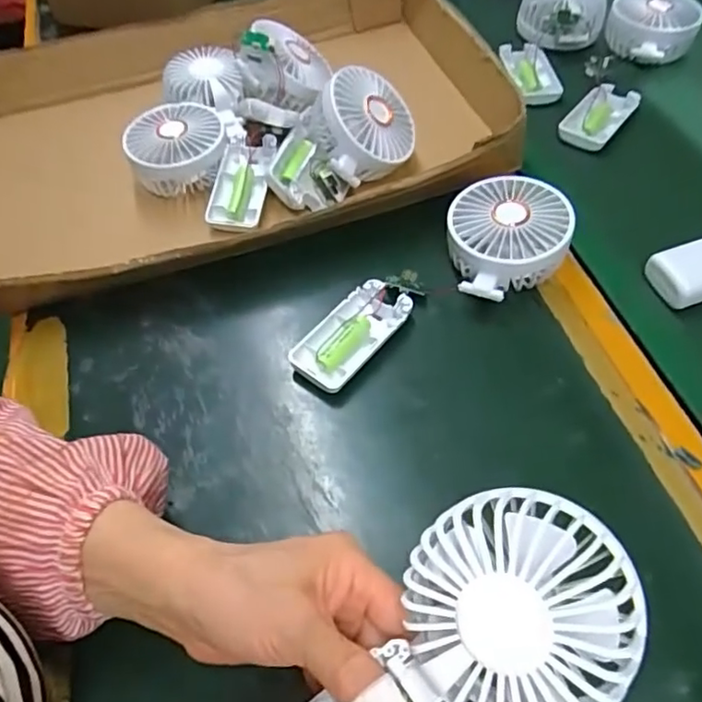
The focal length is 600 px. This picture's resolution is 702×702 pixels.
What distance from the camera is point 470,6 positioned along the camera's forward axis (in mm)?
794

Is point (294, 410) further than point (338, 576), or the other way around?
point (294, 410)

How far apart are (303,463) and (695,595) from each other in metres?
0.228

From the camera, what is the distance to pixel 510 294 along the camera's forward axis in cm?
45.0

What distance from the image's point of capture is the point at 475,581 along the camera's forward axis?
0.725 ft

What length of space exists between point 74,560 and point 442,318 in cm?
29.1

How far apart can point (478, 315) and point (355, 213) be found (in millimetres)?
131

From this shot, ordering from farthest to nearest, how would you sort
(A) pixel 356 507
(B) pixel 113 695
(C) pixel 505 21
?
(C) pixel 505 21 → (A) pixel 356 507 → (B) pixel 113 695

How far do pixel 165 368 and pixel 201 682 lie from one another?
8.18 inches

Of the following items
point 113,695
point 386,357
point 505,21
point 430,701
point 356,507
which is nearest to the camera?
point 430,701

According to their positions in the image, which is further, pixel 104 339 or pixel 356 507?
pixel 104 339

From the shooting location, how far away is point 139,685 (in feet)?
0.999

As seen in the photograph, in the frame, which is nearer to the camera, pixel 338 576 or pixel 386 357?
pixel 338 576

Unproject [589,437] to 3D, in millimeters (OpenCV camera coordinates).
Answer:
(149, 55, 384)

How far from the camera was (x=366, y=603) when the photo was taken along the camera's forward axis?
0.258 m

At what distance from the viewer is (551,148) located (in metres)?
0.580

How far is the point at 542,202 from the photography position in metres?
0.448

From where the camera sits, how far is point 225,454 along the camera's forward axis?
387mm

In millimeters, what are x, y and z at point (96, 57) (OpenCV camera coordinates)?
(-262, -299, 616)

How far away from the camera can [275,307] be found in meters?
0.468

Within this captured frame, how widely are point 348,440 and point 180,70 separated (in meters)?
0.399

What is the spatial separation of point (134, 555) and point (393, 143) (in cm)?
37.3

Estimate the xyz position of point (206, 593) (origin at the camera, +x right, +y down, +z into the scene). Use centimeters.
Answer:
(-6.0, 9.9, 24.2)
